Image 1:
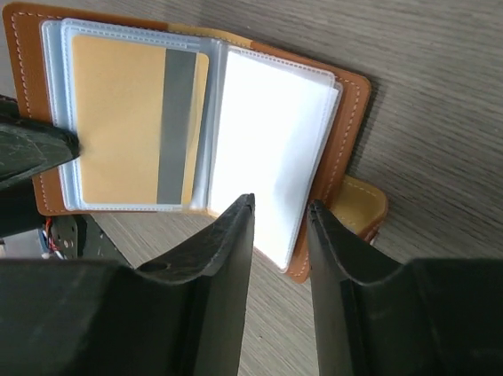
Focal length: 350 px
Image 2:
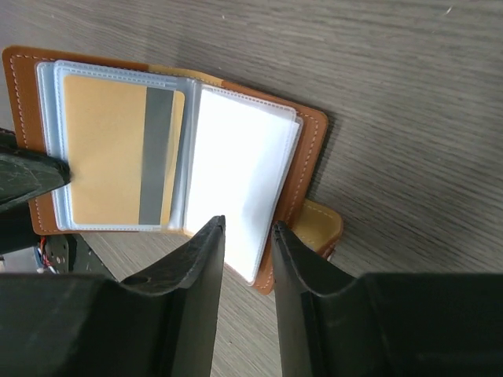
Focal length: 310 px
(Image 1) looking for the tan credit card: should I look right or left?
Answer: left
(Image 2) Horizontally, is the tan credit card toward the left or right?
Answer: left
